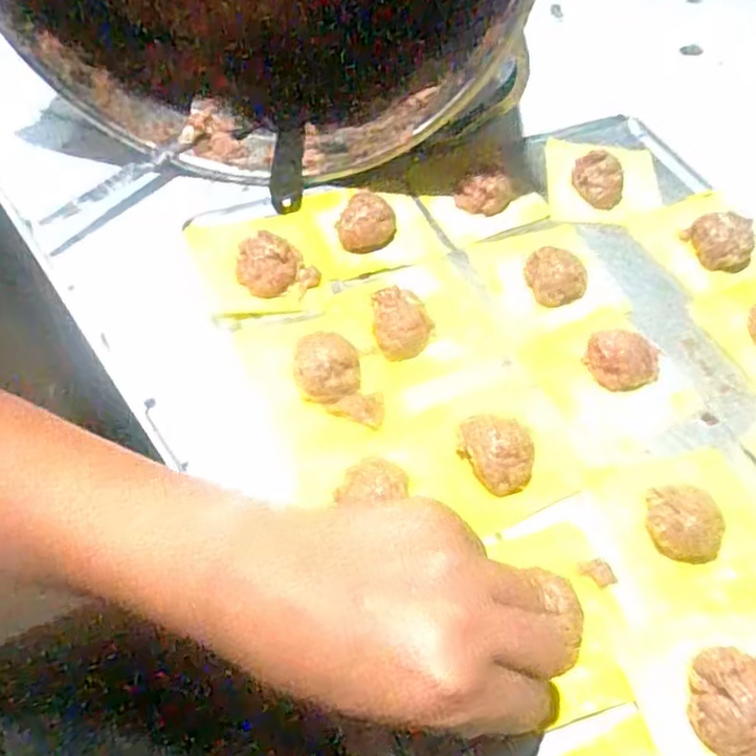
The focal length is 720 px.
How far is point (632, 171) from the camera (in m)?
0.458
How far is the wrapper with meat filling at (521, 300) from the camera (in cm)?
41.7
